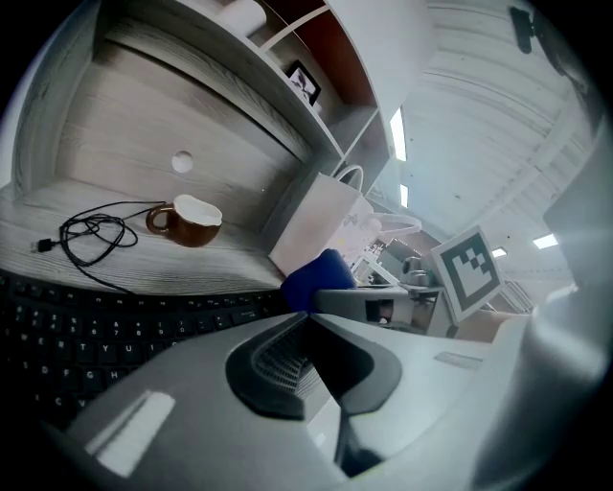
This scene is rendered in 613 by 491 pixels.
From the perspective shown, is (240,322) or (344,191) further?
(344,191)

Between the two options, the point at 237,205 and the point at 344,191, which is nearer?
the point at 344,191

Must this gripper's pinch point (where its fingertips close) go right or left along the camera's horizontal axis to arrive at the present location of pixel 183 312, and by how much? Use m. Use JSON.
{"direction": "left", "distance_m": 0.125}

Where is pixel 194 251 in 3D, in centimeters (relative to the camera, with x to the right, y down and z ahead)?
(-19.7, 1.4, 22.2)

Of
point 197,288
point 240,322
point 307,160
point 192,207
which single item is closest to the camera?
point 240,322

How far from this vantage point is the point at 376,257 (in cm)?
245.2

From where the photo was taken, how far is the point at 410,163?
2.48 m

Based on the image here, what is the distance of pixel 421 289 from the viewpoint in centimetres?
10.7

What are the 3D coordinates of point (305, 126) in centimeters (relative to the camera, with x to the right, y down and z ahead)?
(-0.1, -28.9, 29.7)

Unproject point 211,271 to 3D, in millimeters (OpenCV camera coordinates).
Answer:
(-155, 46, 212)

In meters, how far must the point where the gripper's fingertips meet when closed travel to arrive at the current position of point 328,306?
0.04

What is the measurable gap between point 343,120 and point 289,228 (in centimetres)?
39.8

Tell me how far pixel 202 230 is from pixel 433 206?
15.663 ft

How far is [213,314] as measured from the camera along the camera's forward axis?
12.8 cm

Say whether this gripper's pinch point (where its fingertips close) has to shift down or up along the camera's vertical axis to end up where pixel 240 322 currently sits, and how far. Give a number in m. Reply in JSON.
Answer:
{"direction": "down", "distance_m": 0.034}

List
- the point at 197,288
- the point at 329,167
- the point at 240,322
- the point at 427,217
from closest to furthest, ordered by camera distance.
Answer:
the point at 240,322
the point at 197,288
the point at 329,167
the point at 427,217

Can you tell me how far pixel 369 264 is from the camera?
2477 mm

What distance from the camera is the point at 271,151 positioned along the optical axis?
1.184 ft

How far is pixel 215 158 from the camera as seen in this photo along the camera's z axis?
0.29 metres

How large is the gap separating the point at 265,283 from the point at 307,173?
13.56 inches

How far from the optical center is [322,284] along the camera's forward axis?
169mm

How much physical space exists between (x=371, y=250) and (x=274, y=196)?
262.5 centimetres

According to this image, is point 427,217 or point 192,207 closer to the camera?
point 192,207

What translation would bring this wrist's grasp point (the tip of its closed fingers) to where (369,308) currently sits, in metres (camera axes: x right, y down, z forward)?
(0.051, 0.006, 0.011)

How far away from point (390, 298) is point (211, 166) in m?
0.43

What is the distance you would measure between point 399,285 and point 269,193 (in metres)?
0.43

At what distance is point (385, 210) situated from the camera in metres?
4.97
